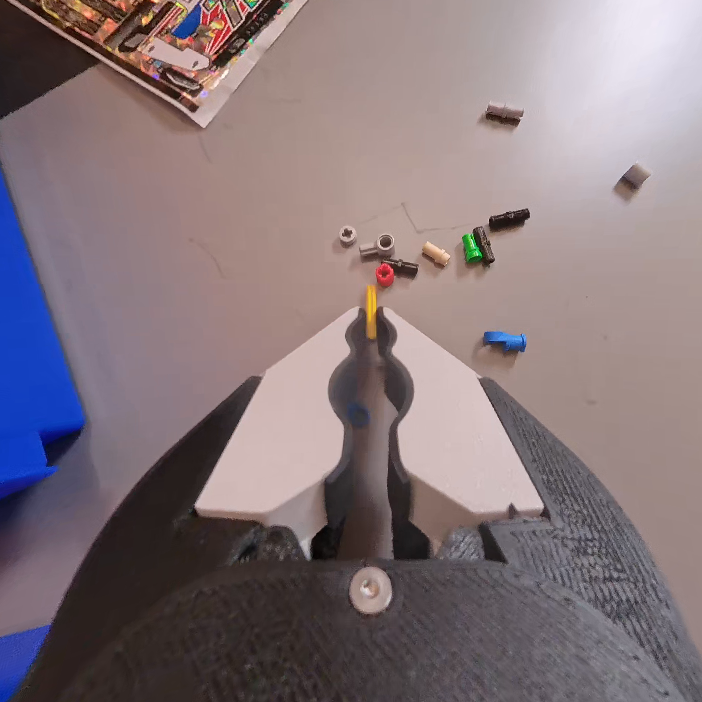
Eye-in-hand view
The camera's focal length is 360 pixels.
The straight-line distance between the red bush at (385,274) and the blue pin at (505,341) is 5.7 cm.
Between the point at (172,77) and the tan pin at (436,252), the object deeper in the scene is the point at (172,77).
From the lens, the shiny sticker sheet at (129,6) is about 19.2 cm away.
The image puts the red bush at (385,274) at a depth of 15.6 cm.
